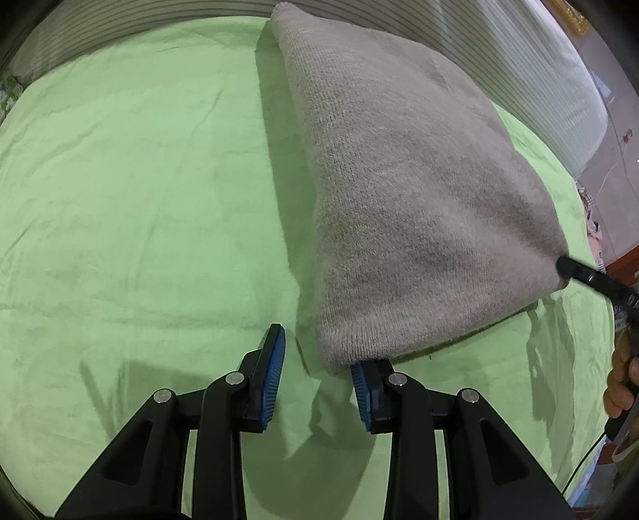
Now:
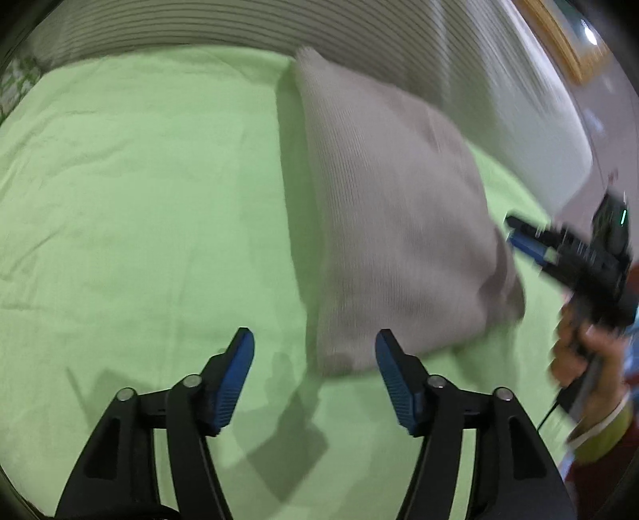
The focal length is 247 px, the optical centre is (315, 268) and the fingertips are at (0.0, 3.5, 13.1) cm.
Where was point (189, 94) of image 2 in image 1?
[160, 68]
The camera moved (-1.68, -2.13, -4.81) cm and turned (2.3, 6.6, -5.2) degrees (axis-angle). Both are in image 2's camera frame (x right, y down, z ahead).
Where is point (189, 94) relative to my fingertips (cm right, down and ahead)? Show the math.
In image 1: (160, 68)
Lens distortion: too large to triangulate
Estimated depth: about 17.4 cm
Right of the camera: about -12.5 cm
Down from the camera: about -17.2 cm
Offset = (right, down, depth) - fingertips = (-12.5, -17.2, 17.4) - (0.0, 3.5, 13.1) = (-12.5, -20.7, 4.3) cm
If I closed now, would that point be between the fingertips? no
